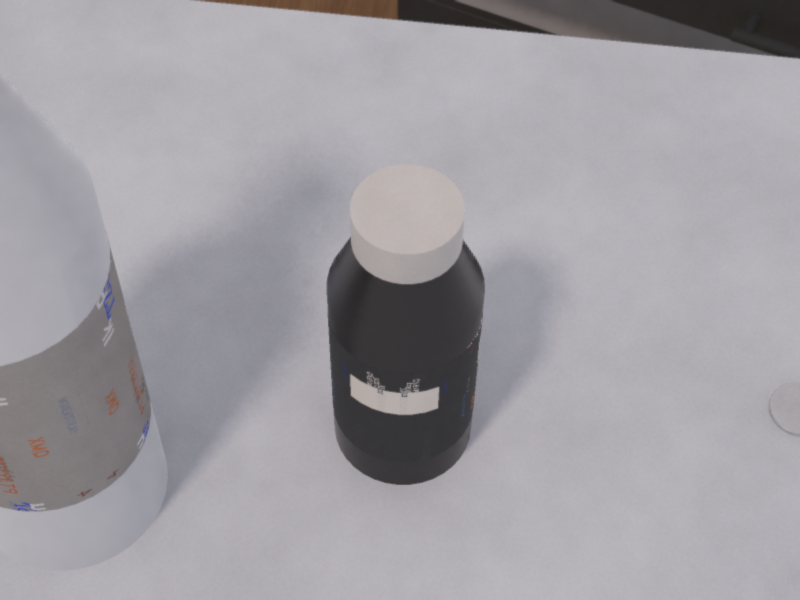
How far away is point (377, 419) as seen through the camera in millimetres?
417

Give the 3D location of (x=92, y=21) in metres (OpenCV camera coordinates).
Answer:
(-0.123, -0.111, 0.565)

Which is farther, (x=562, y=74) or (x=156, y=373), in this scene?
(x=562, y=74)

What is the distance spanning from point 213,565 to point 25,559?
56 mm

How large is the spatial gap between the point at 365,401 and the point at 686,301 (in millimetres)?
137

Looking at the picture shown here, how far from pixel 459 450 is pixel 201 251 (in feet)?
0.400

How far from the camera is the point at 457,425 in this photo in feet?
1.413

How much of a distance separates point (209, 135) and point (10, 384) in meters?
0.206

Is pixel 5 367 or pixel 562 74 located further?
pixel 562 74

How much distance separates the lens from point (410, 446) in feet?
1.401

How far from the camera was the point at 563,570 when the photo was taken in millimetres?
431

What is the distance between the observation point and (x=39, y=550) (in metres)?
0.418

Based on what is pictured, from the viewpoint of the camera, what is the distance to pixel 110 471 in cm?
39.7

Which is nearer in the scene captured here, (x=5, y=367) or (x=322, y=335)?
(x=5, y=367)

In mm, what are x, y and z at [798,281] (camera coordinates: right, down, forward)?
(140, -6, 495)

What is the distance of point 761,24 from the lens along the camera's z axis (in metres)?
1.140

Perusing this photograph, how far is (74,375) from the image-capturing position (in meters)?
0.354
